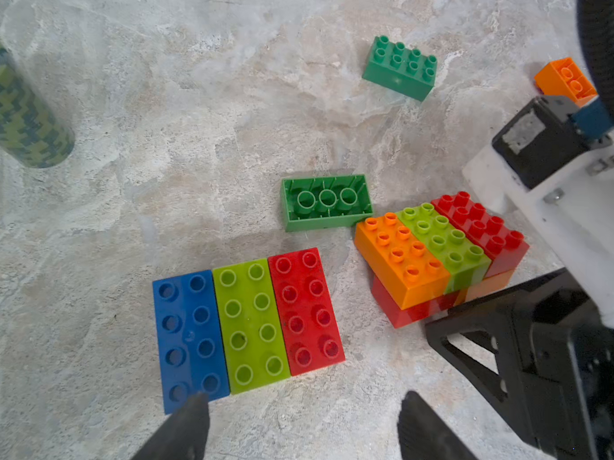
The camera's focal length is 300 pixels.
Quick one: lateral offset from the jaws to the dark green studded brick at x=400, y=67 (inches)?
right by 3.4
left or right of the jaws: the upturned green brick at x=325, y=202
right
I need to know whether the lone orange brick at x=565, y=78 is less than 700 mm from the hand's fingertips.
yes
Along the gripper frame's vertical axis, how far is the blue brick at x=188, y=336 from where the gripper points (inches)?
down by 1.0
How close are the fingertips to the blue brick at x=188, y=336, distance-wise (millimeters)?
82
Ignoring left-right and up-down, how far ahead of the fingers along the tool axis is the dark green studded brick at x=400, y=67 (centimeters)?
24.0
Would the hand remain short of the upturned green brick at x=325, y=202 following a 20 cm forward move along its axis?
no
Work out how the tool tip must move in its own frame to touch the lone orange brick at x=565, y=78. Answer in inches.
right by 10.2, up by 3.2, forward by 10.5
